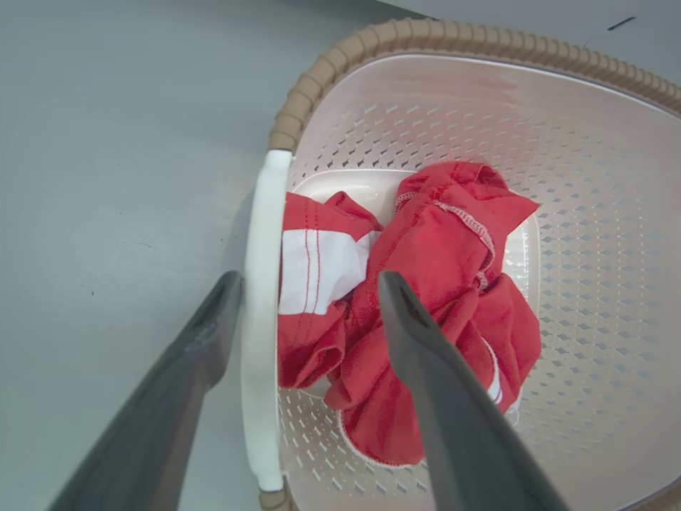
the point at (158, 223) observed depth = 23 cm
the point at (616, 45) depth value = 29 cm
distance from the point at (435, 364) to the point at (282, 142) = 9 cm
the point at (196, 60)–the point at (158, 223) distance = 12 cm
